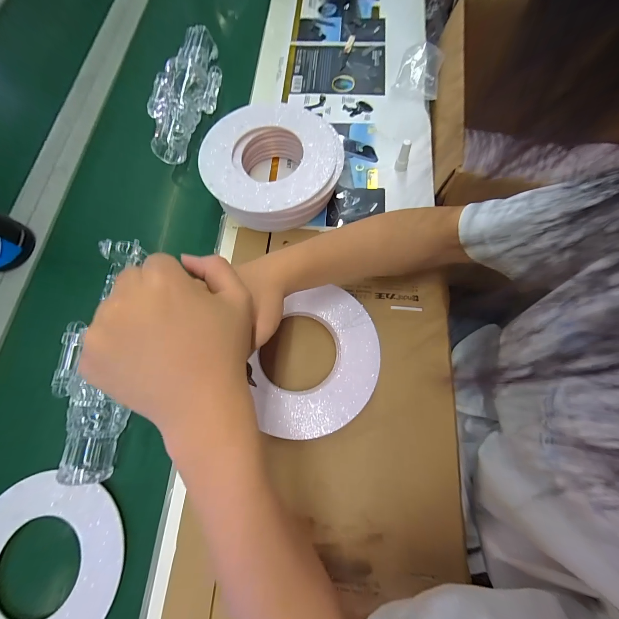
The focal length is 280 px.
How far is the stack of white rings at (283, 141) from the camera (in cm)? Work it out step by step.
Opposite edges: (198, 165), (343, 165)
Physical size ~ 22.4 cm
Size in pixels = 343 - 198 = 145 px
Depth = focal length * physical size / size in pixels = 280 * 22.4 / 145 = 43.3 cm
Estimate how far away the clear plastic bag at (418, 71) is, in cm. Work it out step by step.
Opposite edges: (426, 41), (416, 99)
Physical size ~ 11.1 cm
Size in pixels = sqrt((426 - 416)**2 + (99 - 41)**2) = 59 px
Depth = focal length * physical size / size in pixels = 280 * 11.1 / 59 = 52.7 cm
